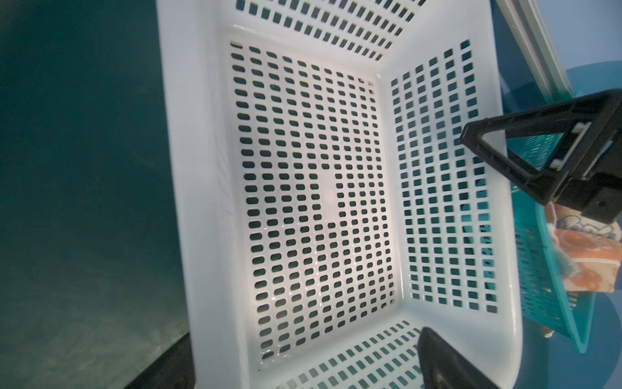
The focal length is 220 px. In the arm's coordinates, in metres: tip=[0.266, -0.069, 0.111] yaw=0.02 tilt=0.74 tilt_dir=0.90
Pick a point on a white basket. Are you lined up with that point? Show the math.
White basket: at (329, 261)
Where the gripper would land if it went straight down: (248, 279)
Gap right in the picture ≈ 0.078 m
Gap up in the picture ≈ 0.005 m
Picture right, in the arm's axes = (cos(yaw), sin(yaw)) = (cos(0.02), sin(0.02)) = (1.000, 0.020)
Picture up, in the arm's axes = (-sin(yaw), cos(yaw)) = (-0.020, 1.000)
Move = gap right × picture right + gap up × picture up = 0.078 × (1.000, 0.020) + 0.005 × (-0.020, 1.000) = (0.078, 0.007) m
Goal = tip + move = (0.266, -0.069) + (0.078, 0.007) = (0.344, -0.062) m
Distance to move = √(0.078² + 0.007²) = 0.078 m
Lined up (within 0.02 m)? 0.078 ≥ 0.02, so no
